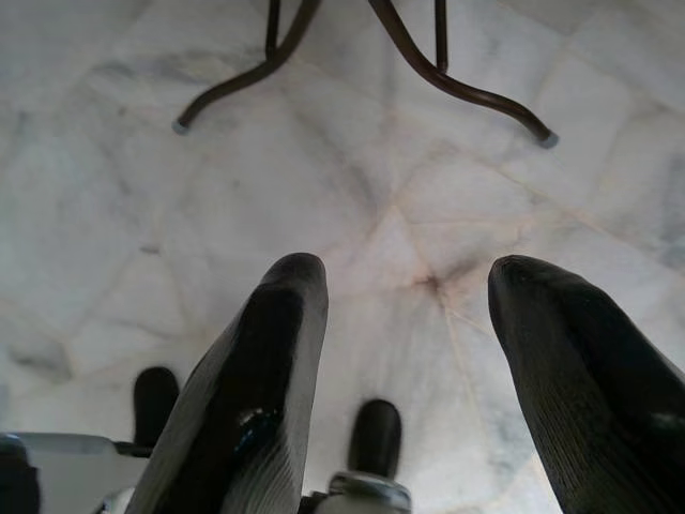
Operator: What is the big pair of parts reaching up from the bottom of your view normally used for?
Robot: They are used for gripping and holding things.
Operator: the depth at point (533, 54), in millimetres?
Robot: Approximately 807 millimeters.
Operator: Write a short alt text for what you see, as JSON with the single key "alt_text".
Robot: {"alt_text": "Looking down past two black gripper fingers at a pale marbled floor, with curved brown metal legs at the top."}
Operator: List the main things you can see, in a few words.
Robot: marbled floor, curved brown metal legs, black gripper fingers, dark rounded tips
